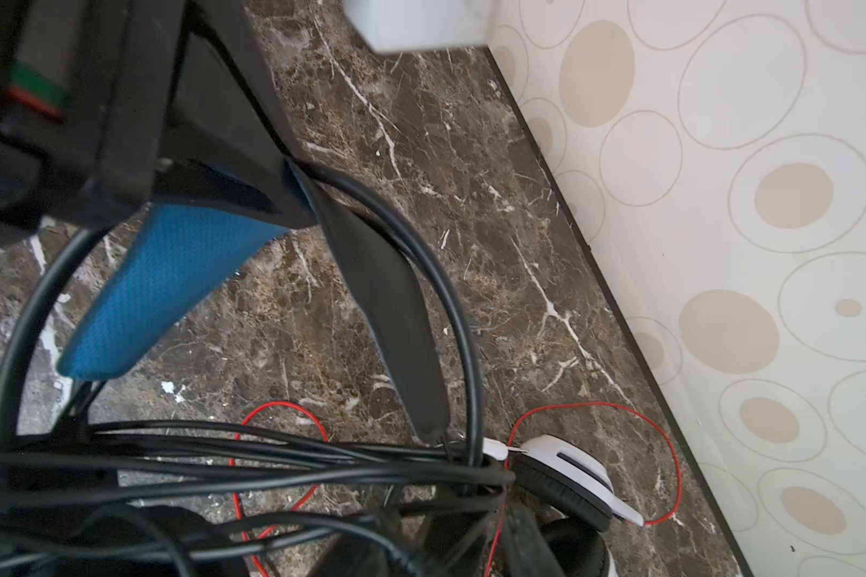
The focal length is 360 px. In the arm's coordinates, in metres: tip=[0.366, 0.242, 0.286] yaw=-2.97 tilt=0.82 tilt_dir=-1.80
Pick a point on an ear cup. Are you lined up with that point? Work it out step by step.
Ear cup: at (539, 479)
Where the gripper would land if it went straight down: (450, 526)
Offset right in the image ~ 0.167 m
Offset up in the image ~ -0.019 m, ignoring height (the point only appears above the landing spot because of the viewpoint)
Image right, in the arm's axes = (cos(yaw), sin(yaw)) = (cos(-2.97), sin(-2.97)) = (-0.985, -0.171)
Image up, in the arm's axes = (-sin(yaw), cos(yaw)) = (0.171, -0.985)
Move = offset right * image right + offset up * image up = 0.167 * (-0.985, -0.171) + (-0.019) * (0.171, -0.985) = (-0.168, -0.010) m
Target = tip + move = (0.366, 0.242) + (-0.168, -0.010) = (0.198, 0.232) m
Distance to move = sqrt((-0.168)**2 + (-0.010)**2) = 0.168 m
Lined up (within 0.02 m)? 0.168 >= 0.02, so no
